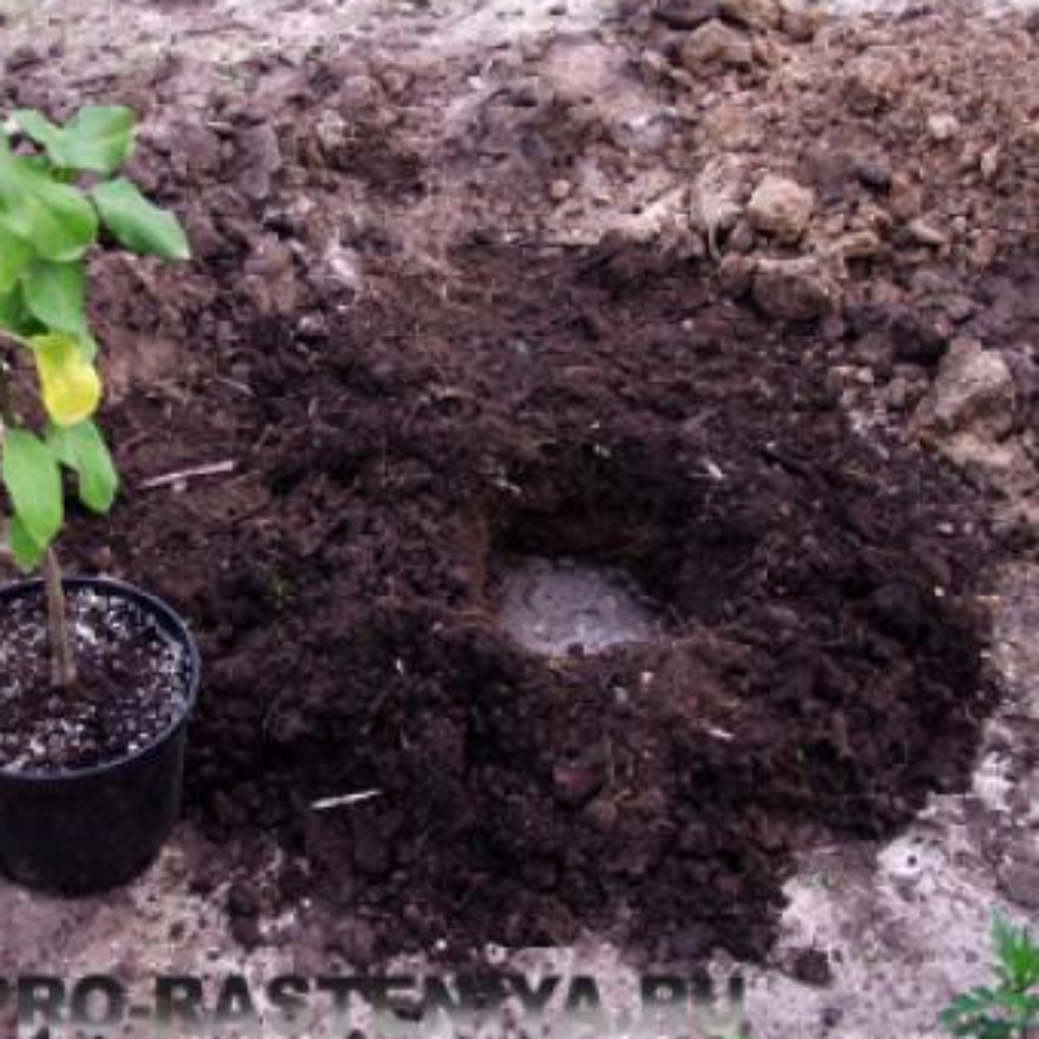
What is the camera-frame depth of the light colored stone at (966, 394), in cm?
365.0
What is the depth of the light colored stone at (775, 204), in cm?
405.5
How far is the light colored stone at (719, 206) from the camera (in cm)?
418.8
